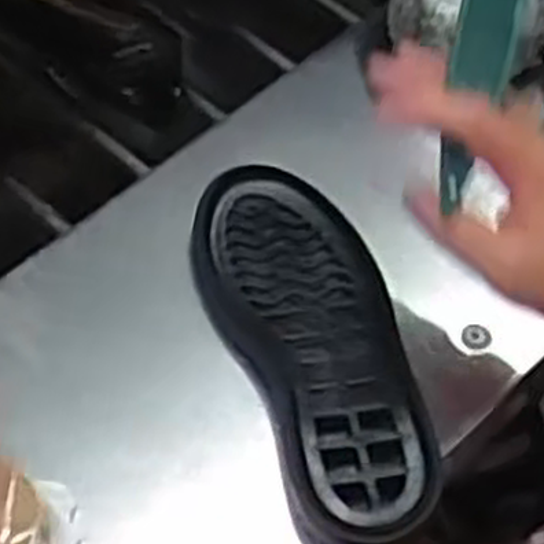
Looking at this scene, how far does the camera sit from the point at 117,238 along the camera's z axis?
627mm

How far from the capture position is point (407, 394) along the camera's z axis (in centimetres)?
53.6

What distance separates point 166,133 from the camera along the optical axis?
2.349ft

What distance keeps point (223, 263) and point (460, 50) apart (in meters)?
0.183

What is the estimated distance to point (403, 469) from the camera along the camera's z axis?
508 millimetres

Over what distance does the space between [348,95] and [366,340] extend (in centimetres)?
19.8

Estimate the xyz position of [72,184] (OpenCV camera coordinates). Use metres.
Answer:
(-0.193, -0.084, 1.064)

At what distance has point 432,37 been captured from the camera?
2.157ft

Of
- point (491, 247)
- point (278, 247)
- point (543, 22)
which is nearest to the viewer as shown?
point (491, 247)

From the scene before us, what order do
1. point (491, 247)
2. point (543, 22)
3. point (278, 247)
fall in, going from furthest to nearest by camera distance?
1. point (543, 22)
2. point (278, 247)
3. point (491, 247)

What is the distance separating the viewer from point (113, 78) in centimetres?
70.0

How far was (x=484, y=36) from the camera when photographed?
1.578 feet

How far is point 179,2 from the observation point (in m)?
1.075

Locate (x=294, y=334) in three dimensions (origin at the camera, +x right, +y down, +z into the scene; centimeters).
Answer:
(1.2, 3.3, 56.5)

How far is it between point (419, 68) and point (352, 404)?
16.4cm

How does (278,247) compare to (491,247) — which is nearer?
(491,247)

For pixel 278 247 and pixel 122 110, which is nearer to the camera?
pixel 278 247

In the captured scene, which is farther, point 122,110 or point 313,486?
point 122,110

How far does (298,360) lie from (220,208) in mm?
107

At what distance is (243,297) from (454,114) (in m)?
0.162

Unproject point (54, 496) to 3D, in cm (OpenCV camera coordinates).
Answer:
(-10.4, 10.8, 51.7)

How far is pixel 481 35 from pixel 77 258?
25.9 cm

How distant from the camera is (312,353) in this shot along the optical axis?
1.825 ft
